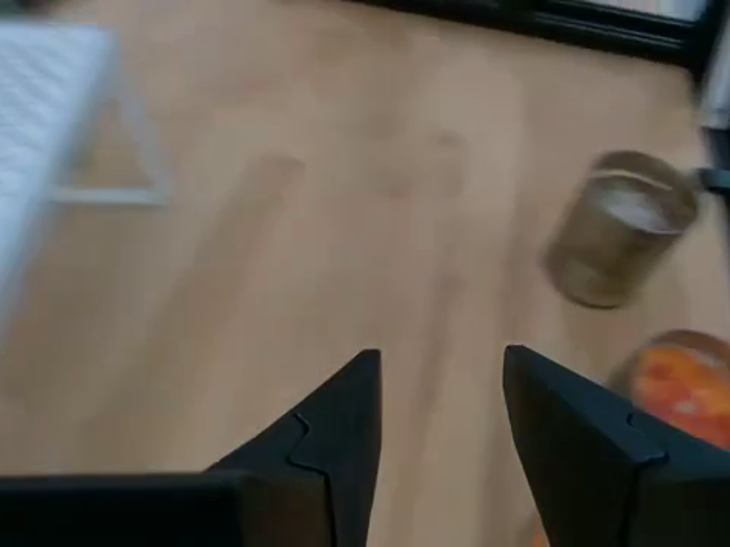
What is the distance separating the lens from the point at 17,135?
0.241 m

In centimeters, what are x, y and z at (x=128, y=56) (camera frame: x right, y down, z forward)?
(-23.9, -22.0, 51.2)

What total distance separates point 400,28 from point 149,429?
490mm

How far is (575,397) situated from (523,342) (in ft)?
0.903

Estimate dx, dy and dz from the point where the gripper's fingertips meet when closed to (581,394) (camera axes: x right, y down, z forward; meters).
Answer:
(0.019, -0.001, -0.031)

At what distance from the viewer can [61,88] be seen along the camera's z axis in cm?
26.3

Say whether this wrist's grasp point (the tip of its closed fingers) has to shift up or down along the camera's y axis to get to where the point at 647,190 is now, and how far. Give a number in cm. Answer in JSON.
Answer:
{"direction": "up", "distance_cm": 7.6}

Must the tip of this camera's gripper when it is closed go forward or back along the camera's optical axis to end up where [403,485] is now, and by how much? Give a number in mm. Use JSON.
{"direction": "forward", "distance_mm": 175}

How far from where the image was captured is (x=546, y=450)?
81 mm

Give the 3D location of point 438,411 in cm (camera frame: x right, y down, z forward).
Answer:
(4.7, 8.8, 31.0)

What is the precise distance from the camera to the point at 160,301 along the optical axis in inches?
13.78

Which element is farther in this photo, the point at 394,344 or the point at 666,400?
the point at 394,344

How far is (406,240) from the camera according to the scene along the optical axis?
388 mm

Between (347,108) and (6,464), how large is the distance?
378 millimetres

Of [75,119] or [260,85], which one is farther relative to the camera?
[260,85]

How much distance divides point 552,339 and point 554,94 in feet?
0.962

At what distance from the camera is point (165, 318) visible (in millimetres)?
343

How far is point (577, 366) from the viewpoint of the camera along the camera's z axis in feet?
1.078

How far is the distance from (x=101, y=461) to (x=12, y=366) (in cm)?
9.1

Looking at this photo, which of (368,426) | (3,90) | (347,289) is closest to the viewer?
(368,426)

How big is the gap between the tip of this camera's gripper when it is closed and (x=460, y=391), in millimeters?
221

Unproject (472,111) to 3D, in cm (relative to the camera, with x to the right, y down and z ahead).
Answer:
(10.7, -16.0, 48.3)

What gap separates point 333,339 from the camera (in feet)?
1.105

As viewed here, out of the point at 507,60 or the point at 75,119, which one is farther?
the point at 507,60

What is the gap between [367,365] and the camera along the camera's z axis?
9.4 cm

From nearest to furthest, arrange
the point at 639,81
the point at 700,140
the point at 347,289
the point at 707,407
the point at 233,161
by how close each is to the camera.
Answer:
the point at 707,407
the point at 347,289
the point at 233,161
the point at 700,140
the point at 639,81

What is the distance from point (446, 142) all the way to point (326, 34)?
209mm
